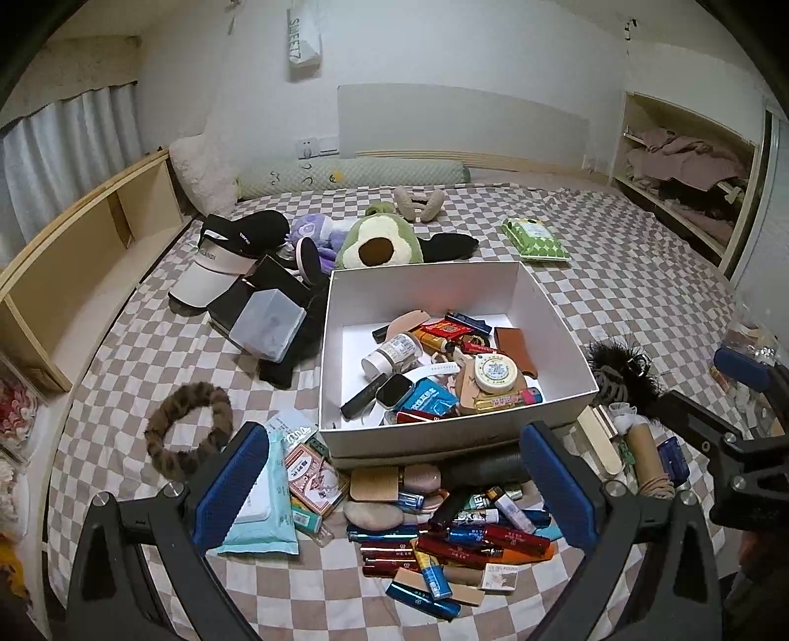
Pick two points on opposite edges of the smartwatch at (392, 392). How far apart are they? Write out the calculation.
Physical size ≈ 4.5 cm
Endpoints: (381, 404), (407, 378)
Apparent size = √((407 - 381)² + (404 - 378)²) = 37 px
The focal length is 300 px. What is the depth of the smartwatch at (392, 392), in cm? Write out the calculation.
Distance from the camera = focal length × physical size / apparent size = 300 × 4.5 / 37 = 36.5 cm
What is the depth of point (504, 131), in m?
1.021
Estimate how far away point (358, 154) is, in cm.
105.8
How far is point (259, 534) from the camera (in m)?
0.253
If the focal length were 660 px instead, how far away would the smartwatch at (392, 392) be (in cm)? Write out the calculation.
Distance from the camera = focal length × physical size / apparent size = 660 × 4.5 / 37 = 80.3 cm
